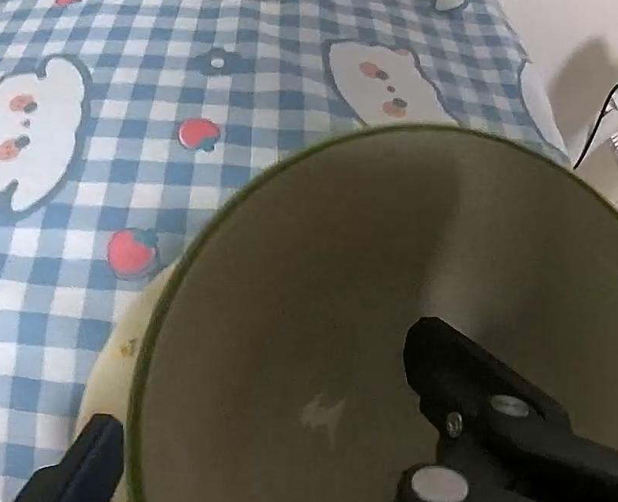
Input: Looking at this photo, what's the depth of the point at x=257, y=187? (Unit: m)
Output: Its depth is about 0.081 meters.
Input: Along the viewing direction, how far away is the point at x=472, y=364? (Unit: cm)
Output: 8.8 centimeters, roughly.
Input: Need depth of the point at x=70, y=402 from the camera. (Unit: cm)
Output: It's roughly 16.9 centimeters from the lens.
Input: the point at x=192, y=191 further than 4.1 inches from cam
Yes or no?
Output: Yes
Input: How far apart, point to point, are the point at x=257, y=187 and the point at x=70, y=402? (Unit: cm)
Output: About 14.5 centimeters, straight-line.
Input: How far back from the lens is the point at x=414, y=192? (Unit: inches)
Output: Roughly 4.0 inches from the viewpoint.
